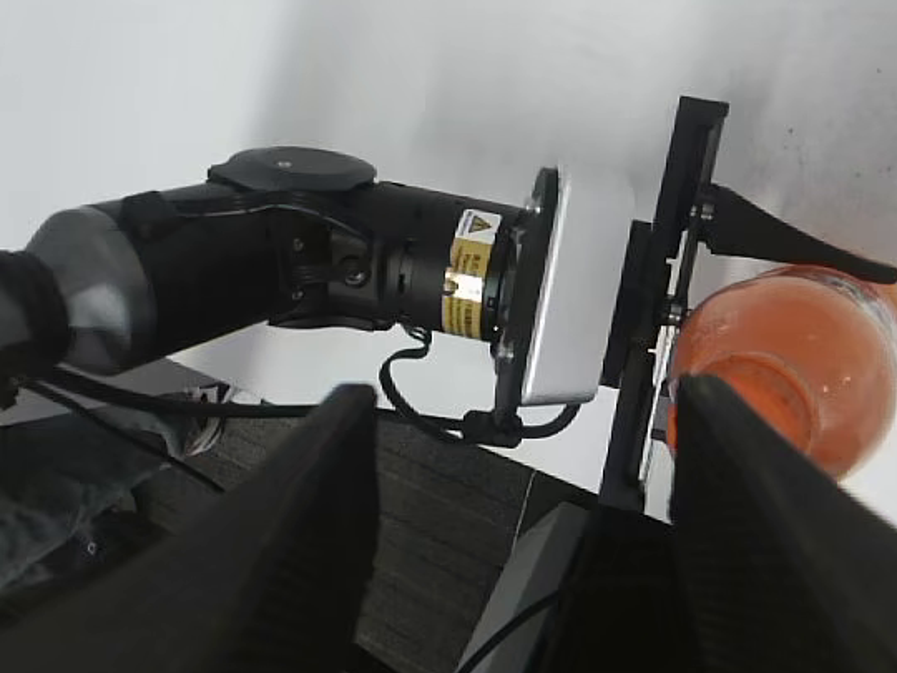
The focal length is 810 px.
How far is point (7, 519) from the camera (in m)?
1.335
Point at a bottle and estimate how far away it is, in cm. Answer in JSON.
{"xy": [806, 339], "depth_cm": 21.2}
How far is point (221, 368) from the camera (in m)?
0.549
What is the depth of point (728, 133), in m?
0.420
